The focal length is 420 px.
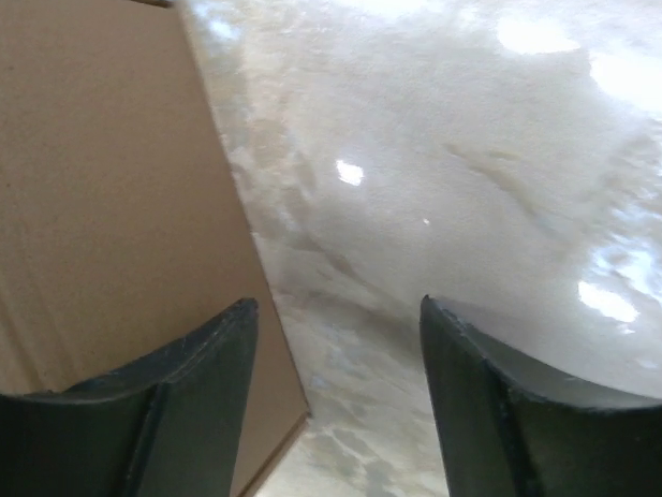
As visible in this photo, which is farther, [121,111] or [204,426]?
[121,111]

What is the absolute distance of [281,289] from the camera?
177 mm

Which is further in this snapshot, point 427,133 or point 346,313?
point 346,313

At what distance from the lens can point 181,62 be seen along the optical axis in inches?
6.03

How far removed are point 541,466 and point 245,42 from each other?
0.151 m

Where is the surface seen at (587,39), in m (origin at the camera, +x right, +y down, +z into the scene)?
(0.068, -0.055, 0.109)

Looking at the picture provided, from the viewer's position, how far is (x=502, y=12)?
0.115m

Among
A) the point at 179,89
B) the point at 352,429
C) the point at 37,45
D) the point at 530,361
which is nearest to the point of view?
the point at 530,361

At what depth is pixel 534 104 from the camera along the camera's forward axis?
119 millimetres

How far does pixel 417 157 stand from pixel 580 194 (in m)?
0.050

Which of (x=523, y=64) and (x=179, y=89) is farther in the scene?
(x=179, y=89)

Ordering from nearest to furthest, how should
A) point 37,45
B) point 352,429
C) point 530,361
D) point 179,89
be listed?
point 530,361 → point 37,45 → point 179,89 → point 352,429

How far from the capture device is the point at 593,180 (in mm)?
119

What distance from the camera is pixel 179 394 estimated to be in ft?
0.255

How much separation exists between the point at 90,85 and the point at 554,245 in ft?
0.478

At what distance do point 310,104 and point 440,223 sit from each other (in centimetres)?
6.1

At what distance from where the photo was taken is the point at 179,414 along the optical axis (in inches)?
3.06

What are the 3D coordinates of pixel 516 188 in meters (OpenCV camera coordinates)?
(0.057, -0.018, 0.128)

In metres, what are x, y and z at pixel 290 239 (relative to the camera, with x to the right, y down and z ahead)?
(-0.016, -0.003, 0.168)

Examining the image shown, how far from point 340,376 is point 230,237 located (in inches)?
2.92

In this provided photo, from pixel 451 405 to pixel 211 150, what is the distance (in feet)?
0.397

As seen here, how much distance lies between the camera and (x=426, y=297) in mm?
145

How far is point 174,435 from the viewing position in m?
0.075
